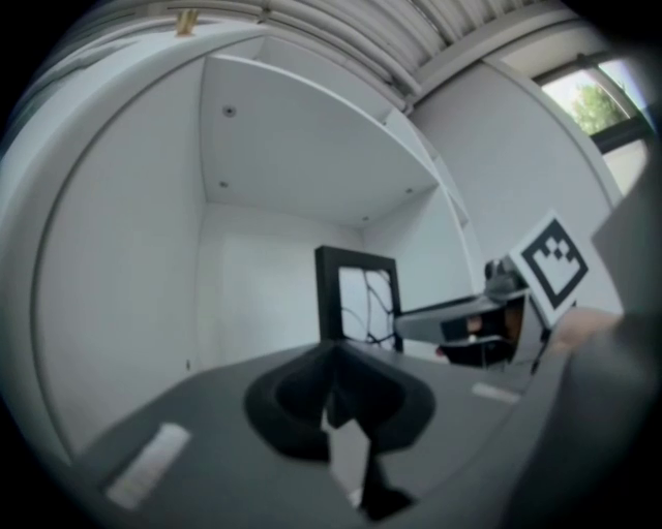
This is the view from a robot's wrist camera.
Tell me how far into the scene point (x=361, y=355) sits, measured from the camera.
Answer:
0.08 m.
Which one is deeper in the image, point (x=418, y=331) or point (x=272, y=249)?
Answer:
Point (x=272, y=249).
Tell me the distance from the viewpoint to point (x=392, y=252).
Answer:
0.35 m.
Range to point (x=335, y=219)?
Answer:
0.37 m.
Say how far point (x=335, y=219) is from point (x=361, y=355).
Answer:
0.33 m.
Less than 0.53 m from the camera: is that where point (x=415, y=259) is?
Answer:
Yes.
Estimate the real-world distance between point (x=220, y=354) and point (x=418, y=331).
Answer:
0.29 m.
